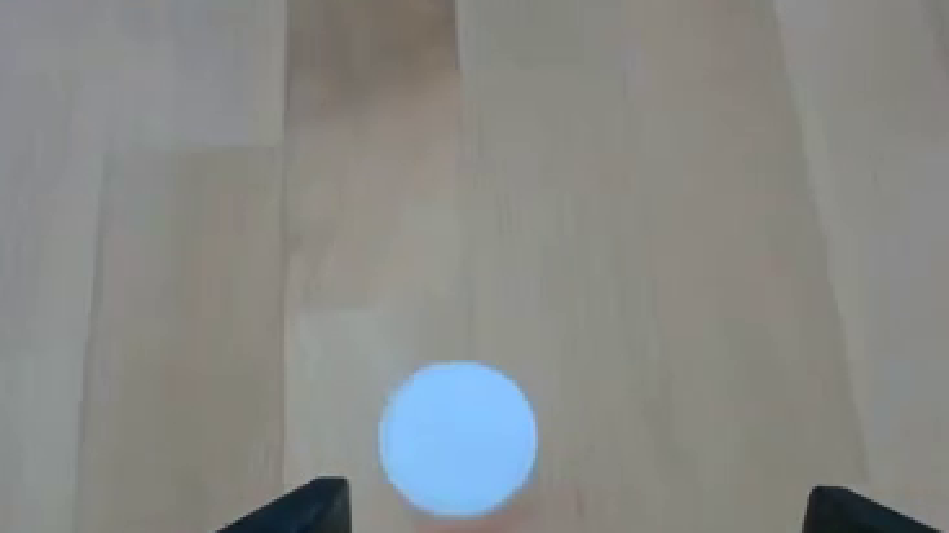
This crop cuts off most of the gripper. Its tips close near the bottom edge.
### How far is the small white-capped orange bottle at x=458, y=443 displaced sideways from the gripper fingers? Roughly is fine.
0.02 m left

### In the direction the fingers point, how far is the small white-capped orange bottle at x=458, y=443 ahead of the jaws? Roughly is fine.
0.03 m

